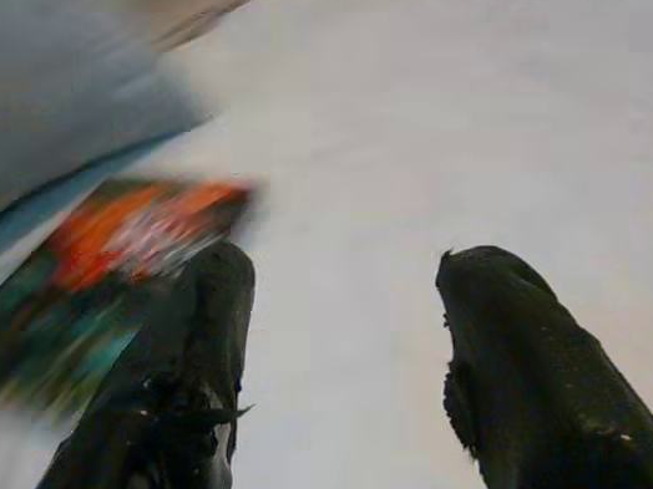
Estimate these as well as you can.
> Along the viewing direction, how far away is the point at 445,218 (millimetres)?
344 mm
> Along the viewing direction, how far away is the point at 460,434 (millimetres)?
91 mm
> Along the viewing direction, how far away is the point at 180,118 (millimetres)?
454 mm
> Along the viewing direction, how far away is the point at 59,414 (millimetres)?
256 mm
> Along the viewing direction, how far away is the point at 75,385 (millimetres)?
266 mm
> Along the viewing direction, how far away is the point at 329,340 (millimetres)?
279 mm
